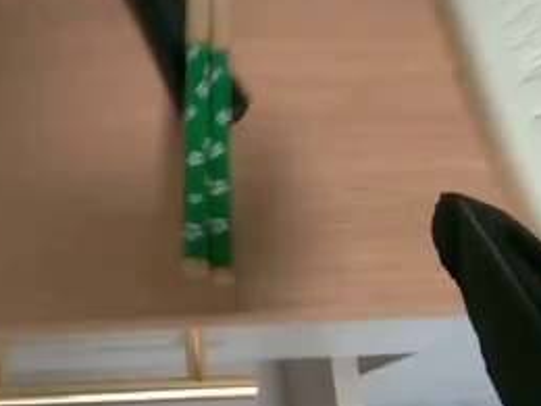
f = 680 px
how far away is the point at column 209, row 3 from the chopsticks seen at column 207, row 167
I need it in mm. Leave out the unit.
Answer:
66
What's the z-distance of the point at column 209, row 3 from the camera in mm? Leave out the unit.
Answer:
224
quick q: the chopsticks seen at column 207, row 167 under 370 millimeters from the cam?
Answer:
Yes.
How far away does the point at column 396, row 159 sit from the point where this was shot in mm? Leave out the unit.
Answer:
215
